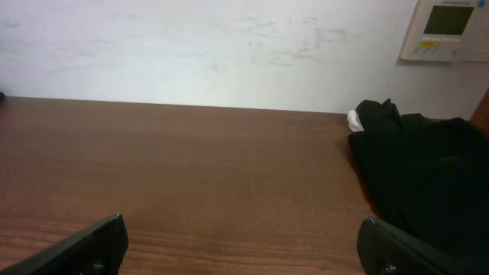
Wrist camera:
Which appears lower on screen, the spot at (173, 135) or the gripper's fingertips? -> The gripper's fingertips
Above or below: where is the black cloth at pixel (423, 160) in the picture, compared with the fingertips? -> Above
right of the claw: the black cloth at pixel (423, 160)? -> Yes
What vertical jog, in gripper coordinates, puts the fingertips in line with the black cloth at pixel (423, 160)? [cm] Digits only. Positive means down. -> 13.6
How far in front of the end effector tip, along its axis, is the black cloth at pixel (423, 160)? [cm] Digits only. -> 28.7
